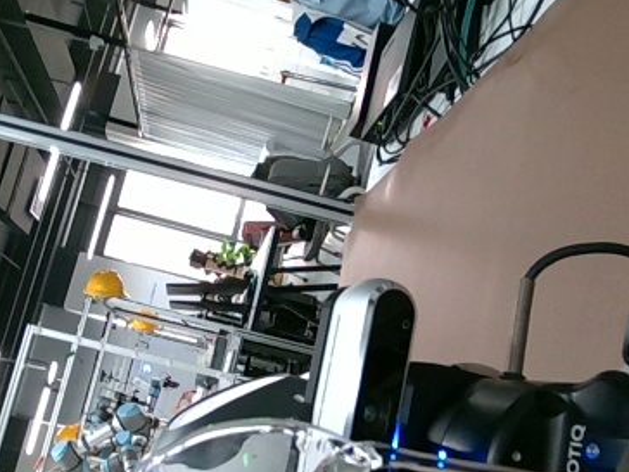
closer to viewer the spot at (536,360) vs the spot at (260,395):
spot at (260,395)
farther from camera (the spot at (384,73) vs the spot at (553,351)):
spot at (384,73)
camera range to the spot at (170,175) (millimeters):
1348
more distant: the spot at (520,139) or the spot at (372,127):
spot at (372,127)
